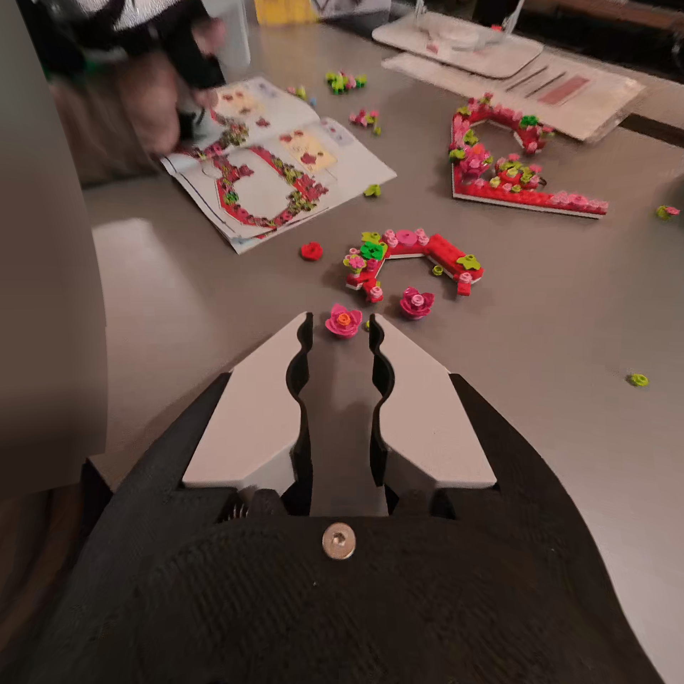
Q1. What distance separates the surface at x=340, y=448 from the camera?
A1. It's about 153 mm away.

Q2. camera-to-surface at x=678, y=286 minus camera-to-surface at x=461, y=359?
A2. Around 35 mm deeper.

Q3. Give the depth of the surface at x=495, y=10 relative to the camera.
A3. Depth: 1221 mm.

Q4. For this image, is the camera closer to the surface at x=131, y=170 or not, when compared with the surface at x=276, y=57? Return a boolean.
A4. True

